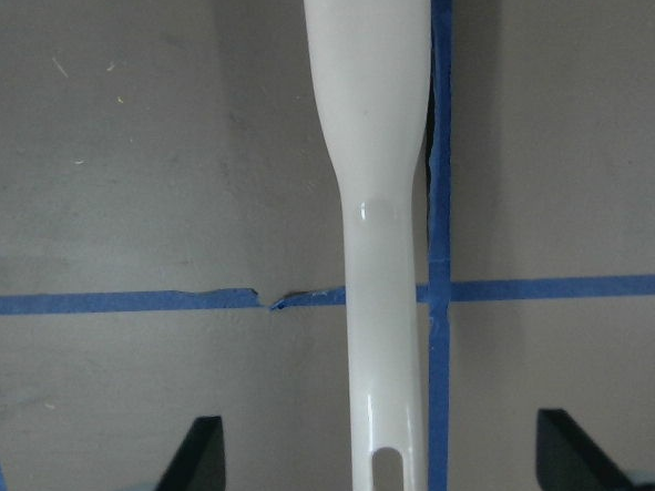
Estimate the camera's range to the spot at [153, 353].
The camera is 25.3 cm from the spot at [153, 353].

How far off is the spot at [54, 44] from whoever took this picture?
Somewhere near 21.2 cm.

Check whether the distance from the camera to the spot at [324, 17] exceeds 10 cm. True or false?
True

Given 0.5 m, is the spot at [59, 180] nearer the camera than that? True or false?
True

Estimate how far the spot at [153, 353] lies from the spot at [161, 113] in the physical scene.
It's about 11.4 cm.

